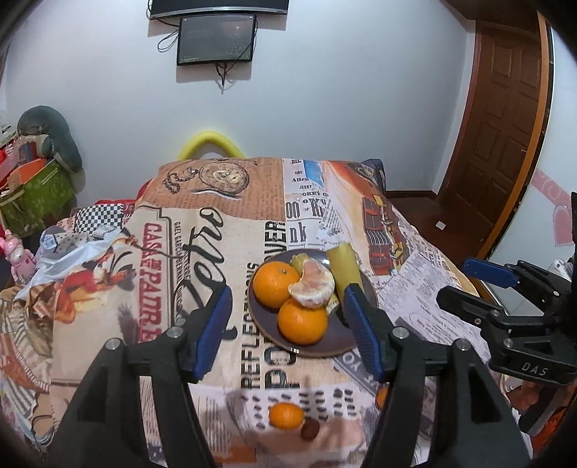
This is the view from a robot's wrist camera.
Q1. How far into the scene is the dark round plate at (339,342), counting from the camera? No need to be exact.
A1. 27 cm

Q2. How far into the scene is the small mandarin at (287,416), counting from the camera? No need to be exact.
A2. 17 cm

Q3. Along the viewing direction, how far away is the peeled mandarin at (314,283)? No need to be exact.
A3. 27 cm

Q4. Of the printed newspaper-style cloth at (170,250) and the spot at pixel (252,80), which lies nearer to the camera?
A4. the printed newspaper-style cloth at (170,250)

